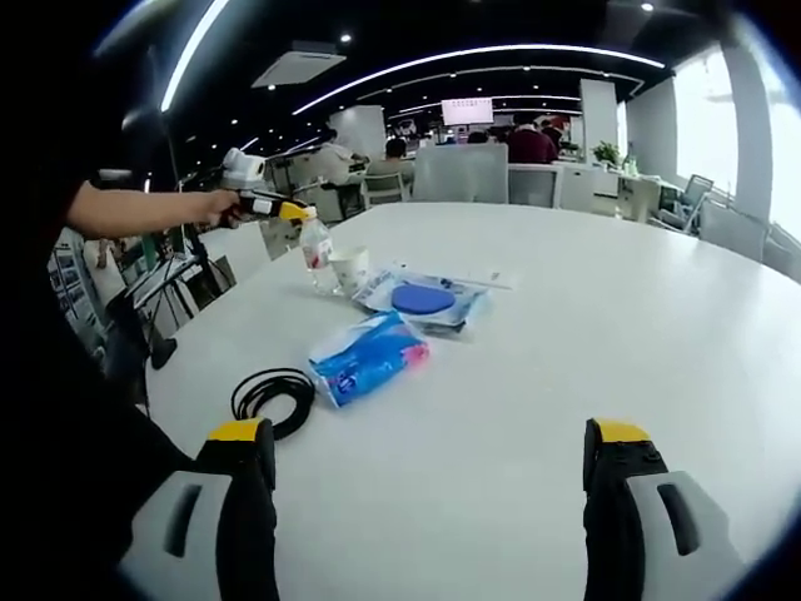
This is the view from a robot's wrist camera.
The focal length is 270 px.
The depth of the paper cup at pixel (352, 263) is 46 centimetres.
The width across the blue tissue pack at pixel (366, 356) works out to 8 centimetres.
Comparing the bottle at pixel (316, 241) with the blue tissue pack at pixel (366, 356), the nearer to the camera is the blue tissue pack.
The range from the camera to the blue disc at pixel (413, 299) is 44 centimetres.
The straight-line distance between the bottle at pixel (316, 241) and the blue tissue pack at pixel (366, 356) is 27 centimetres.
